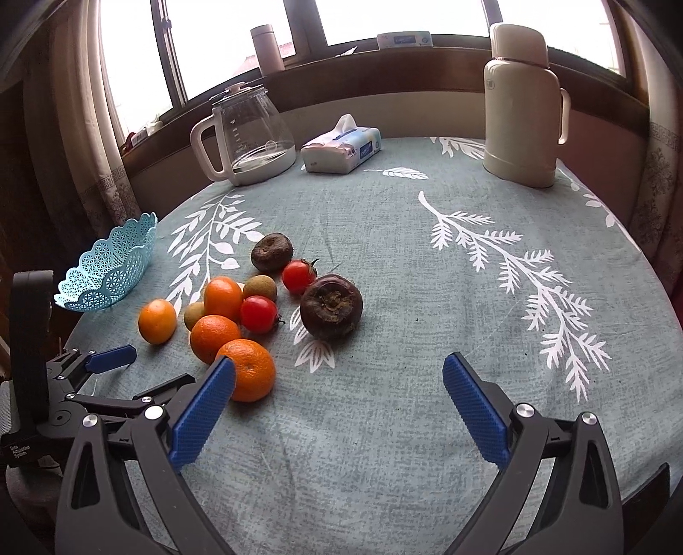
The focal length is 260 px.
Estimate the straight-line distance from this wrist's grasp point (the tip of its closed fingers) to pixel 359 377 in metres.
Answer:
0.037

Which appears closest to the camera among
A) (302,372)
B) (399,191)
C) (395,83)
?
(302,372)

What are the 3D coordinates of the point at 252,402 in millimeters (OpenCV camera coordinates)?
(-57, 79, 152)

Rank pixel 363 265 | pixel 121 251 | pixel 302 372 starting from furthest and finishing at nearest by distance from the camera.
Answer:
pixel 121 251, pixel 363 265, pixel 302 372

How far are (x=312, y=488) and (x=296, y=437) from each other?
1.29 inches

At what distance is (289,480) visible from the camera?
11.0cm

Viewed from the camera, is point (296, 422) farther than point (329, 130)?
No

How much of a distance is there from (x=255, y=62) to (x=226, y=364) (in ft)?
3.084

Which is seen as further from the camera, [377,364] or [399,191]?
[399,191]

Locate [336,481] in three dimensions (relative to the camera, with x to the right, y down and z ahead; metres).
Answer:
(-0.002, 0.103, 0.108)

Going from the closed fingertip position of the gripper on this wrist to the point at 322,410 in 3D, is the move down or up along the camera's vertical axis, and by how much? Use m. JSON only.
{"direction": "down", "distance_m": 0.040}

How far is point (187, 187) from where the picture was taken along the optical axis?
0.789 meters

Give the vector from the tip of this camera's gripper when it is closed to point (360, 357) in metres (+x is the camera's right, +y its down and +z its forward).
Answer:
(0.012, 0.012, 0.035)

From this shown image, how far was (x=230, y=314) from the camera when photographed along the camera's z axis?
197 millimetres

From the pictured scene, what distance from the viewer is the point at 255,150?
1.497ft

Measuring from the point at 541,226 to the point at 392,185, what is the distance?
195 millimetres

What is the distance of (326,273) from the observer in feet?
0.766

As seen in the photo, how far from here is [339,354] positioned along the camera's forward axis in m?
0.171

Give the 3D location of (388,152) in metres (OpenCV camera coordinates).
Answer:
(0.090, -0.240, 0.441)

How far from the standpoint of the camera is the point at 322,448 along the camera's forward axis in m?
0.124

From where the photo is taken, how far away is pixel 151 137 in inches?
26.41

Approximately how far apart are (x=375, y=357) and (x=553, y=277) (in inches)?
6.61

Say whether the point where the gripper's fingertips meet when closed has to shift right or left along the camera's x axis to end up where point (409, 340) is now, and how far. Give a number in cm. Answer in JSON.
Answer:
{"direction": "right", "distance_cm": 4.5}

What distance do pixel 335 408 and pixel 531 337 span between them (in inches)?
5.49

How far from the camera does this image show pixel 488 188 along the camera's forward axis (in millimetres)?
282

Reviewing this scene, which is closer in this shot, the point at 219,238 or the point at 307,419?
the point at 307,419

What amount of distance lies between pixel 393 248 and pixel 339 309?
9.6 centimetres
